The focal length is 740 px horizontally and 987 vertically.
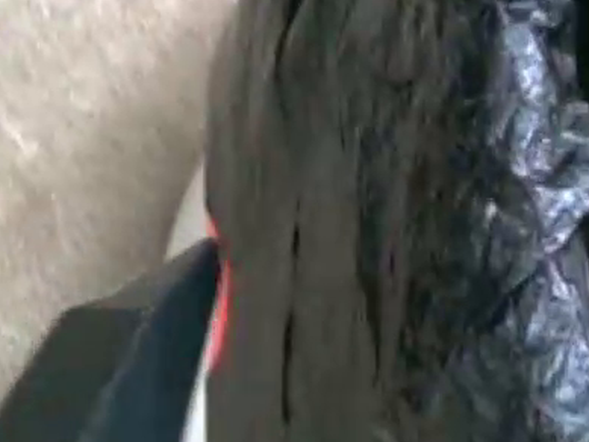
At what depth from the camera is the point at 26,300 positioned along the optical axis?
12.82 inches

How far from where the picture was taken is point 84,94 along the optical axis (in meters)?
0.35

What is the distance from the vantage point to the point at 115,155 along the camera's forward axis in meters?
0.35

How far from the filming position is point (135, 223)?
347 millimetres

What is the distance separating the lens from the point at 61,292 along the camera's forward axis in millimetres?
331

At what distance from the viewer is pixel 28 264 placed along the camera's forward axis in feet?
1.08

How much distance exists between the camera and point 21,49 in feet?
1.12
